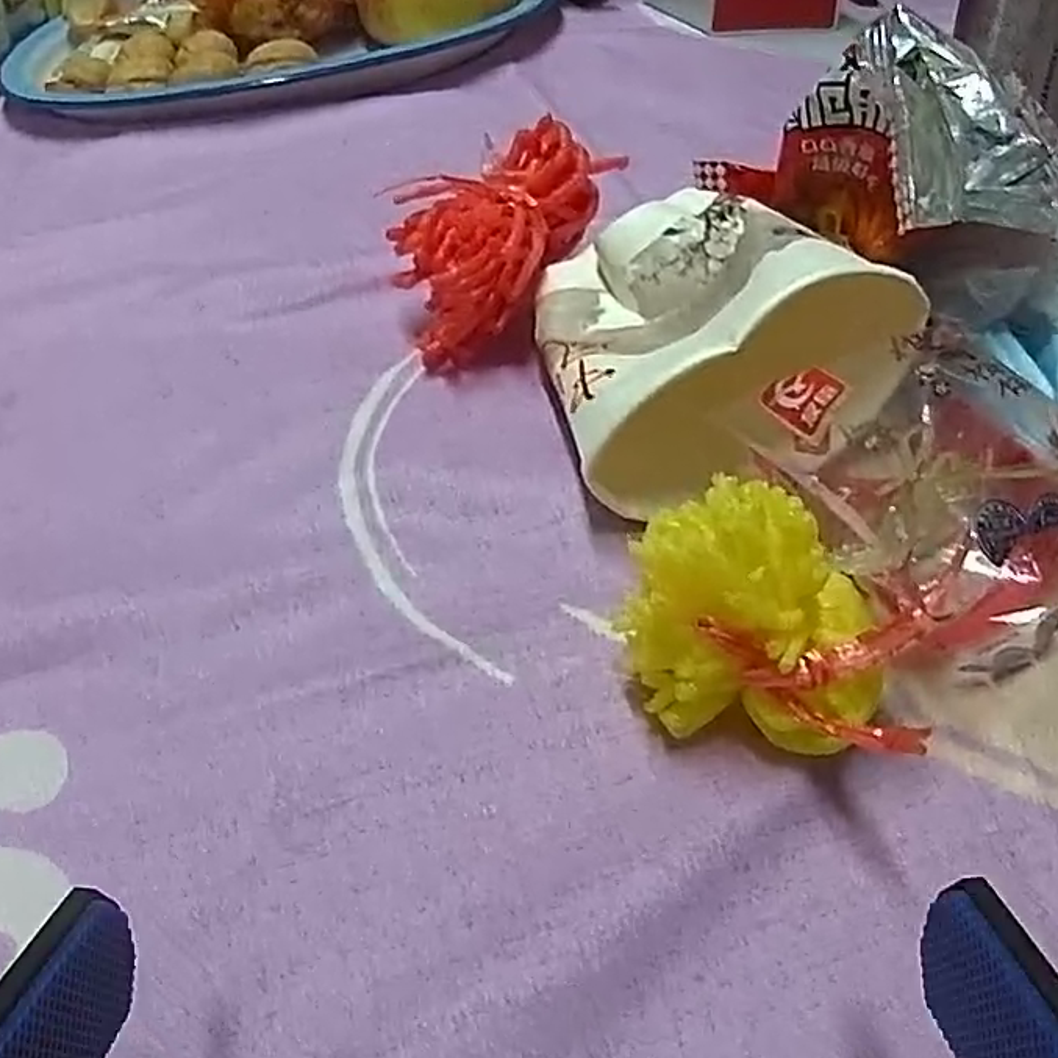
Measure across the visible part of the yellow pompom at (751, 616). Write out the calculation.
True size ≈ 3.9 cm
Edges: (635, 591), (850, 638)
Apparent size = √((850 - 635)² + (638 - 591)²) = 220 px
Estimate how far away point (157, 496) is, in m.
0.227
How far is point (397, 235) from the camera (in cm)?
24.6
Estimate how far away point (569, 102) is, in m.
0.376
